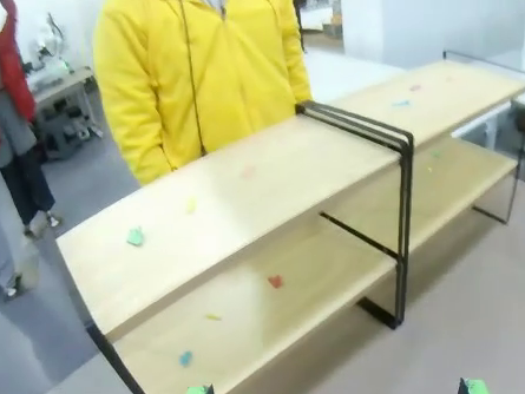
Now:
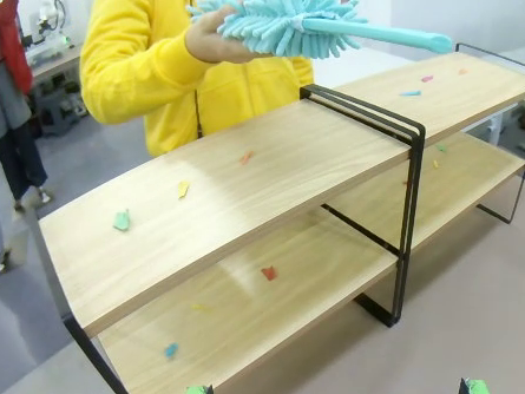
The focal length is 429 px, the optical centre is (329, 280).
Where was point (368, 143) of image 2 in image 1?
[361, 153]
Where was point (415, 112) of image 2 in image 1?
[404, 121]
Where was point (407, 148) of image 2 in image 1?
[397, 155]
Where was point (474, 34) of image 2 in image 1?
[464, 41]
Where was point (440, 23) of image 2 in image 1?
[432, 31]
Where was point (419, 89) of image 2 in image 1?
[407, 98]
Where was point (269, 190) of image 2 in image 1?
[270, 202]
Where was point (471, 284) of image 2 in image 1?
[470, 284]
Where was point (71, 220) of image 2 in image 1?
[87, 237]
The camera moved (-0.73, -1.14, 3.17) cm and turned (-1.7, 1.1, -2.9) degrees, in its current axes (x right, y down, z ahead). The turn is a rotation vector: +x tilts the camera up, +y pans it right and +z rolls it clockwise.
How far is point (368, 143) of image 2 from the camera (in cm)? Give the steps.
Same point in image 1: (361, 153)
Lens distortion: small
Corrected for the turn = (361, 153) rotated by (1.7, -1.1, 2.9) degrees = (360, 141)
Disparity in x = 360 - 368 = -8 px, too small to triangulate
Depth by eye ≈ 48.2 cm
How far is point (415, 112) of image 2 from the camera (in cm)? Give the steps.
Same point in image 1: (404, 121)
Lens distortion: too large to triangulate
Depth by eye ≈ 53.5 cm
